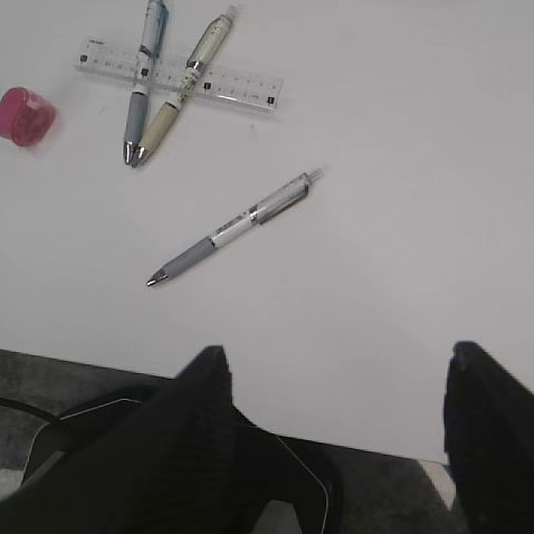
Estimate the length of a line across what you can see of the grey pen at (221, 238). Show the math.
Physical size ≈ 14.8 cm
Edges: (150, 285), (322, 173)
Apparent size = √((322 - 150)² + (285 - 173)²) = 205 px
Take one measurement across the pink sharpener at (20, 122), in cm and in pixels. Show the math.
Physical size ≈ 3.8 cm
Edges: (12, 139), (35, 93)
Apparent size = √((35 - 12)² + (139 - 93)²) = 51 px
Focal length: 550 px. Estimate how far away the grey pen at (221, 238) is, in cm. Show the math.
Distance from the camera = focal length · physical size / apparent size = 550 · 14.8 / 205 = 39.7 cm
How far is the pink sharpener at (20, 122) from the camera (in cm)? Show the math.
Distance from the camera = focal length · physical size / apparent size = 550 · 3.8 / 51 = 41.0 cm
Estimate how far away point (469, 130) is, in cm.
41.1
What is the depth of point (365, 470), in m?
1.15
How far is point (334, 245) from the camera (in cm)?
39.8
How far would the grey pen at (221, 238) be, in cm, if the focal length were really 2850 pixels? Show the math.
Distance from the camera = focal length · physical size / apparent size = 2850 · 14.8 / 205 = 205.8 cm
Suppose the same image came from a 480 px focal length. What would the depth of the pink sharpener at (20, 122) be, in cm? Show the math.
Distance from the camera = focal length · physical size / apparent size = 480 · 3.8 / 51 = 35.8 cm
